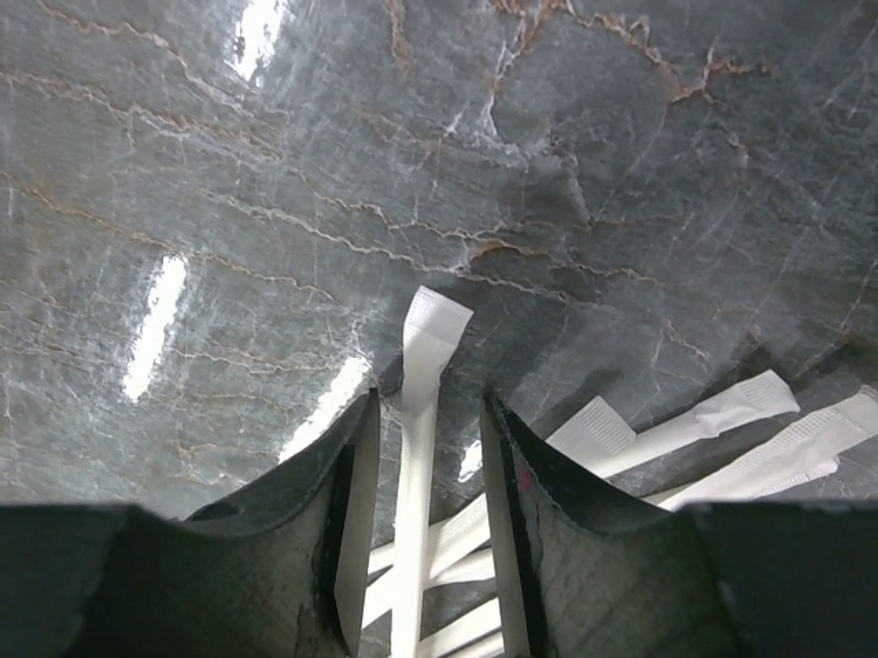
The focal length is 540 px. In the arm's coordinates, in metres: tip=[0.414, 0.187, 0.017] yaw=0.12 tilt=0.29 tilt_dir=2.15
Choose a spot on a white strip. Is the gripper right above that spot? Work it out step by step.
White strip: pixel (830, 431)
Where the gripper would land: (429, 404)
Error right in the image ≈ 0.099 m
Error up in the image ≈ 0.007 m, ignoring height (the point only appears below the landing spot because of the viewpoint)
Image right, in the arm's axes = (cos(yaw), sin(yaw)) = (cos(0.12), sin(0.12)) = (0.993, 0.120)
Image up, in the arm's axes = (-sin(yaw), cos(yaw)) = (-0.120, 0.993)
Move = error right × image right + error up × image up = 0.099 × (0.993, 0.120) + 0.007 × (-0.120, 0.993) = (0.097, 0.019) m
Goal = tip + move = (0.414, 0.187) + (0.097, 0.019) = (0.511, 0.206) m
Distance to move = √(0.097² + 0.019²) = 0.099 m
Lined up (within 0.02 m)? 0.099 ≥ 0.02, so no
